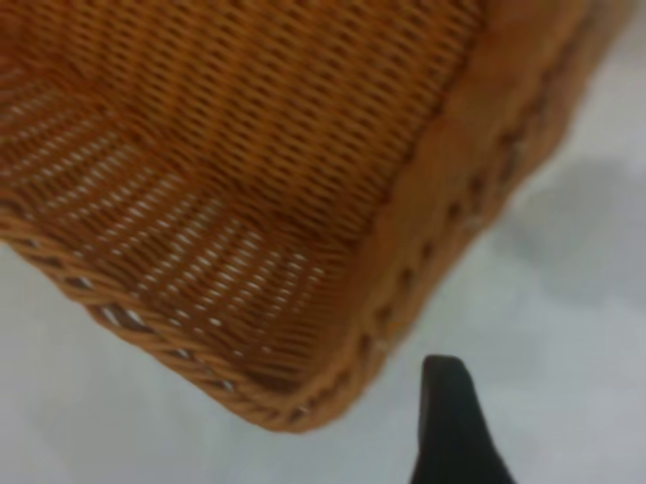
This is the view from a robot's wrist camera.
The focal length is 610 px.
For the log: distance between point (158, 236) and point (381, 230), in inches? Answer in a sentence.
distance from point (158, 236) to point (381, 230) is roughly 3.7 in
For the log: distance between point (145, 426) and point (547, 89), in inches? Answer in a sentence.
distance from point (145, 426) to point (547, 89) is roughly 11.1 in
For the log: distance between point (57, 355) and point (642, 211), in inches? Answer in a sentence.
distance from point (57, 355) to point (642, 211) is roughly 12.3 in
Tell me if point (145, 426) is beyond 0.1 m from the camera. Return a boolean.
True
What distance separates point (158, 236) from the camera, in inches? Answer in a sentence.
Looking through the camera, point (158, 236) is about 10.1 in away.
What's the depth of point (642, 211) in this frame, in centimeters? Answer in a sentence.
The depth of point (642, 211) is 23.1 cm.
